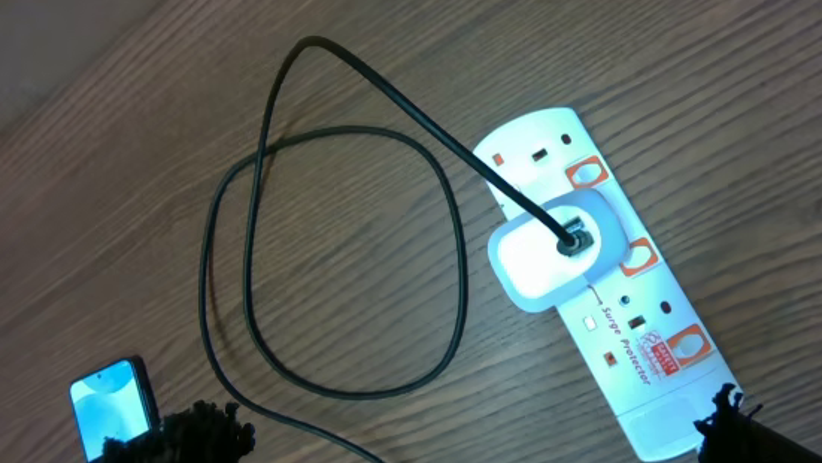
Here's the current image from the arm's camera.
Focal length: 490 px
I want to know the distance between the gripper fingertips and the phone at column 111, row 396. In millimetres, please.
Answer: 419
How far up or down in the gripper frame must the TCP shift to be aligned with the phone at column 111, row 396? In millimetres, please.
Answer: down 193
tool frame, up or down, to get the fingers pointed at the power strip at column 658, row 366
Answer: down
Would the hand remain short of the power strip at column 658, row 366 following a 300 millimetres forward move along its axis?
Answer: Nope
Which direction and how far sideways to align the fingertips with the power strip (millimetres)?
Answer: right 99
